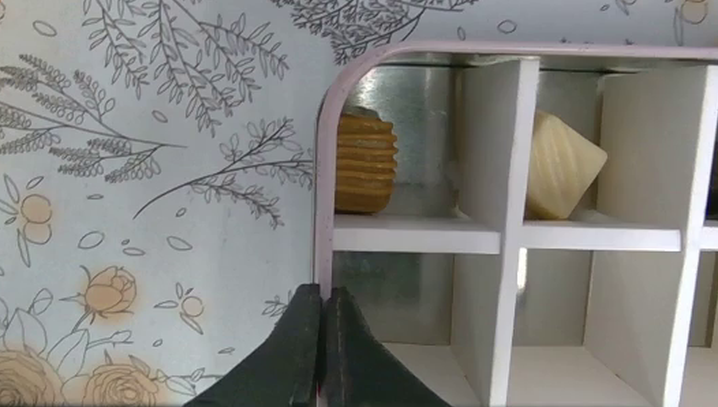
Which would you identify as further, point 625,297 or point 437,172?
point 437,172

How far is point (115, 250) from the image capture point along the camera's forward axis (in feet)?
0.667

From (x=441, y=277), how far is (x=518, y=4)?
0.098 metres

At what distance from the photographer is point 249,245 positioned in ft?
0.681

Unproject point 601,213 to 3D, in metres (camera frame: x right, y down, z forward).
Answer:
(0.075, 0.003, 0.185)

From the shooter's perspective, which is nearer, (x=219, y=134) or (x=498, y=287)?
(x=498, y=287)

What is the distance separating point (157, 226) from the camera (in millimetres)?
204

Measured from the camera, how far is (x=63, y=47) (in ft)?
0.638

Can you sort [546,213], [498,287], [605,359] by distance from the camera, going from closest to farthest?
[498,287] → [546,213] → [605,359]

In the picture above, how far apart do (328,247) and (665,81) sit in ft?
0.335

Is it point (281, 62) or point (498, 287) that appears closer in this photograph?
point (498, 287)

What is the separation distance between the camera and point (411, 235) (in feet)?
0.448

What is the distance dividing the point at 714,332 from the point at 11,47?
0.254m

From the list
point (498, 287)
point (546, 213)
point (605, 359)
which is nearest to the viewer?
point (498, 287)

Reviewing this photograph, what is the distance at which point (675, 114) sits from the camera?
0.155 metres

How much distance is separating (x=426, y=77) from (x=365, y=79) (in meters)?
0.020

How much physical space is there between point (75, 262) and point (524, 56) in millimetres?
163

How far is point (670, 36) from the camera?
214 millimetres

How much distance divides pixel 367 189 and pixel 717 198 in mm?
106

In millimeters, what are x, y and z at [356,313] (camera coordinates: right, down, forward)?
(-1, 23, 120)

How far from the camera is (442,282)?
0.201m

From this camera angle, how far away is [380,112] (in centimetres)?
19.6

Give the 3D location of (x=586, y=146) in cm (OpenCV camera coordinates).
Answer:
(6.4, -1.6, 17.0)
